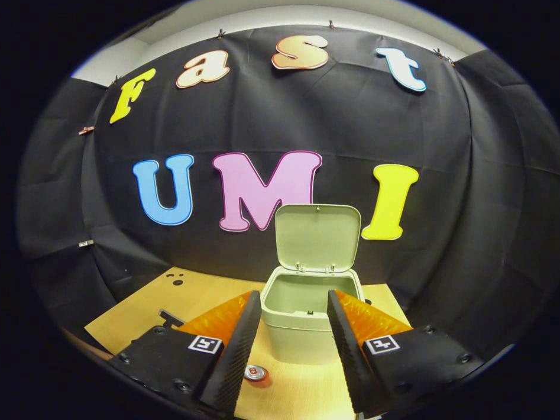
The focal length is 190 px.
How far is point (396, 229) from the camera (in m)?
0.601
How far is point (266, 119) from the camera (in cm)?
51.6
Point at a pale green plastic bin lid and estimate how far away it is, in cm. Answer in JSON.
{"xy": [316, 226], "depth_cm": 42.2}
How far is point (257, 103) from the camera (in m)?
0.500
